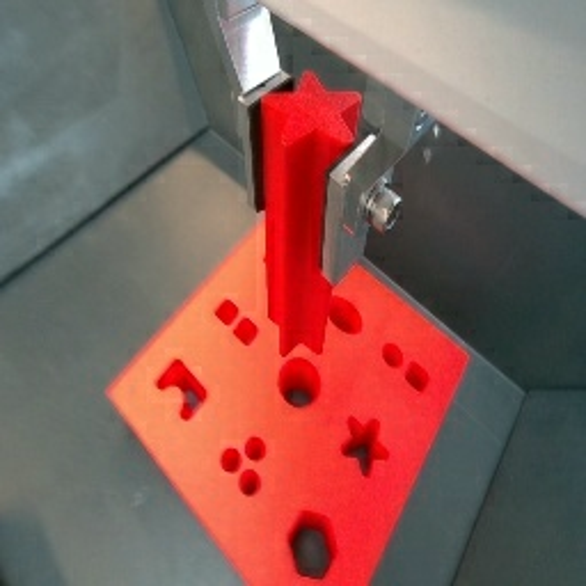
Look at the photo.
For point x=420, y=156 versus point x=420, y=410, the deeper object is point x=420, y=156.
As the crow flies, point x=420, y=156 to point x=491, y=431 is 0.214 metres.
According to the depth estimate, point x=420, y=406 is 0.305 metres from the camera.
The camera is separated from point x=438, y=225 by 0.363 metres.
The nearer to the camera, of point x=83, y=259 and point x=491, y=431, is point x=491, y=431.
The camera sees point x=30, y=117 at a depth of 0.424 metres.
